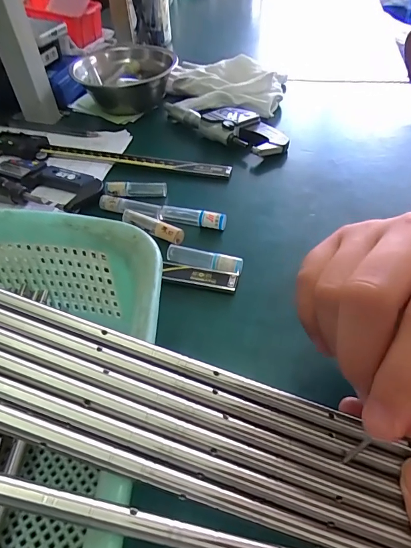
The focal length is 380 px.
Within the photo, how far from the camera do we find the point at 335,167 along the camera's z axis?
0.37 metres

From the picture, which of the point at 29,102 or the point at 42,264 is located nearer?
the point at 42,264

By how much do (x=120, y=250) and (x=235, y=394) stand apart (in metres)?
0.10

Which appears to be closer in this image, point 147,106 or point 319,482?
point 319,482

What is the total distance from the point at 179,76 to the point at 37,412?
1.578ft

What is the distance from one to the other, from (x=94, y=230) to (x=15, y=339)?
8.8cm

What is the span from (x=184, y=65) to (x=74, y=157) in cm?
23.4

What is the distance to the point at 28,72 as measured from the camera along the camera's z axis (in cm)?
40.1

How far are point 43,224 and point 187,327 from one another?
11.9 centimetres

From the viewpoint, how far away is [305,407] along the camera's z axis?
15.2 centimetres

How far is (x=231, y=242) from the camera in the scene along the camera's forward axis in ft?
1.03

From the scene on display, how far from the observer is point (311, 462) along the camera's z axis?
142 mm

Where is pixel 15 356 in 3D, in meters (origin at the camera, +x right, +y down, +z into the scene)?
(-0.070, 0.030, 0.138)

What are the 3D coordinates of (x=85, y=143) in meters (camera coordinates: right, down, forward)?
(-0.135, -0.147, 0.424)

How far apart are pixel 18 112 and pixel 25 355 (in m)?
0.41

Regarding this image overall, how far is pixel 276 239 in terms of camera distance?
30.9 cm

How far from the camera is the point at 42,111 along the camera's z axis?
0.43 m

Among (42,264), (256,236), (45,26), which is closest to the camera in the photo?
(42,264)

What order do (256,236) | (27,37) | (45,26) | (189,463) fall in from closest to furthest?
(189,463)
(256,236)
(27,37)
(45,26)

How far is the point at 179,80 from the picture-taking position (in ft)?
1.57

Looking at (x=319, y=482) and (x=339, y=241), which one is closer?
(x=319, y=482)

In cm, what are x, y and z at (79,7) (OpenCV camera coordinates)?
(-20.0, -42.2, 59.8)

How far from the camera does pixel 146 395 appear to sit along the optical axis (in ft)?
0.47
